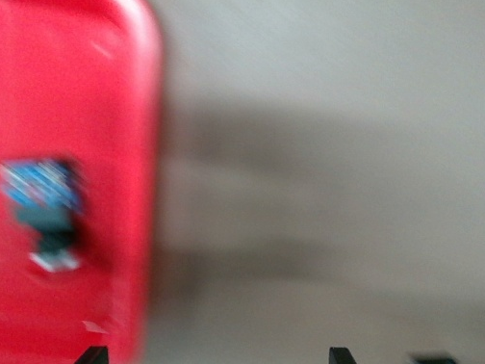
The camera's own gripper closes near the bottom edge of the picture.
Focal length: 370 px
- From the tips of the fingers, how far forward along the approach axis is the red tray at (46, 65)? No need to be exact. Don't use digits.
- seven centimetres
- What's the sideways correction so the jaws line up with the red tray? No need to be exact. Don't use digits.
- eleven centimetres left
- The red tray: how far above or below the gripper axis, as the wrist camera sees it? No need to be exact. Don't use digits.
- fourteen centimetres up
